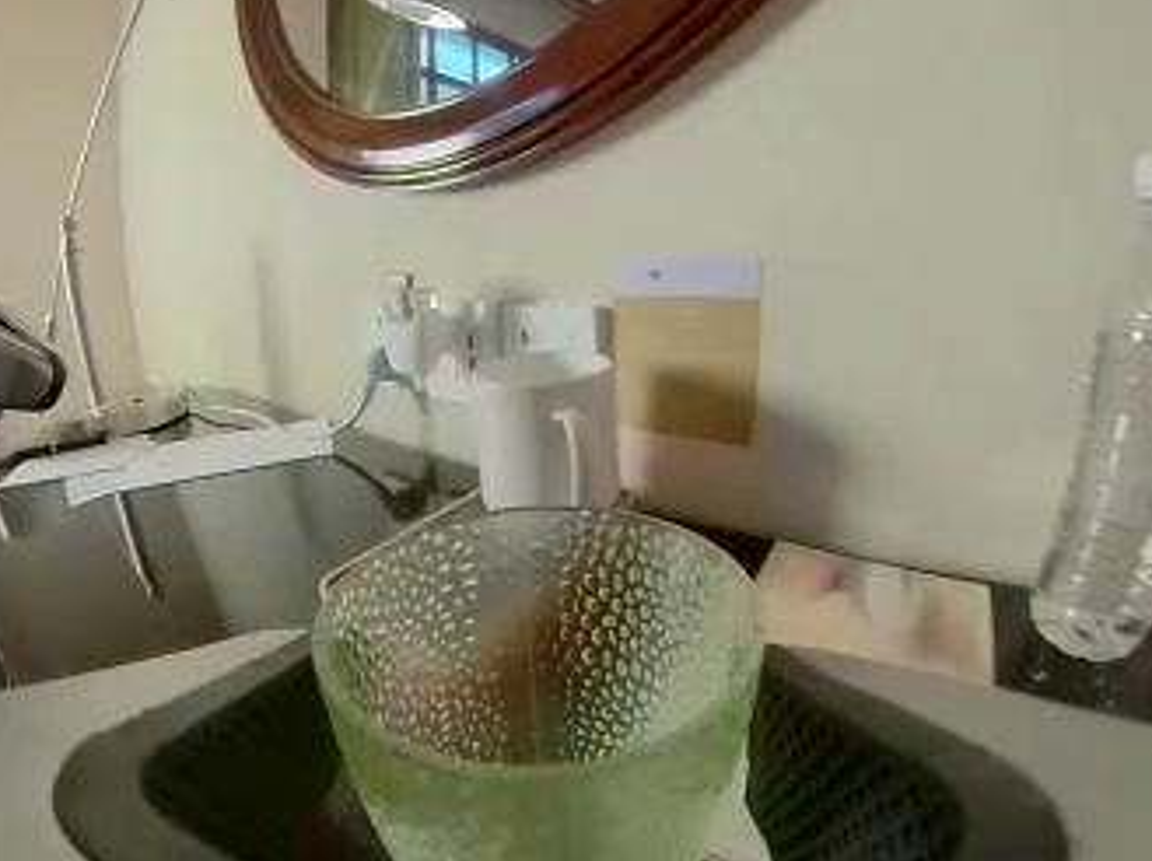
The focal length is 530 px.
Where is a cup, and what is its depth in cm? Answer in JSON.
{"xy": [547, 435], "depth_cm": 27.7}
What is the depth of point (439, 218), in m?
0.441
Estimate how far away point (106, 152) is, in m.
0.987
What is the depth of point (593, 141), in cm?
34.4
